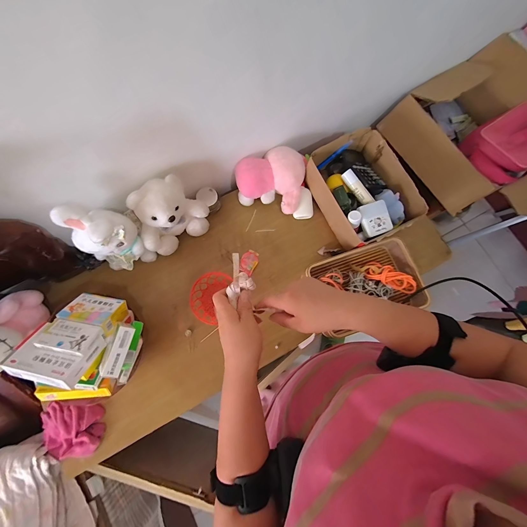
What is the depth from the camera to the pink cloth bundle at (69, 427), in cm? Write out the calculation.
Opposite edges: (42, 429), (105, 429)
Real size parallel to the image plane ≈ 15.6 cm
Apparent size = 105 - 42 = 63 px
Focal length ≈ 250 px
Depth = focal length × real size / apparent size = 250 × 15.6 / 63 = 61.9 cm
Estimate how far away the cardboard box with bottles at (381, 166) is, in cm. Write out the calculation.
Opposite edges: (361, 128), (412, 219)
Real size parallel to the image plane ≈ 30.2 cm
Apparent size = √((412 - 361)² + (219 - 128)²) = 104 px
Depth = focal length × real size / apparent size = 250 × 30.2 / 104 = 72.6 cm
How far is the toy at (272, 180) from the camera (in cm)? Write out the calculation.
Opposite edges: (234, 175), (305, 175)
Real size parallel to the image plane ≈ 21.2 cm
Apparent size = 305 - 234 = 71 px
Depth = focal length × real size / apparent size = 250 × 21.2 / 71 = 74.6 cm
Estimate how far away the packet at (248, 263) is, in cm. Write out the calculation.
Opposite edges: (254, 251), (243, 272)
Real size parallel to the image plane ≈ 7.1 cm
Apparent size = √((254 - 243)² + (272 - 251)²) = 24 px
Depth = focal length × real size / apparent size = 250 × 7.1 / 24 = 74.0 cm
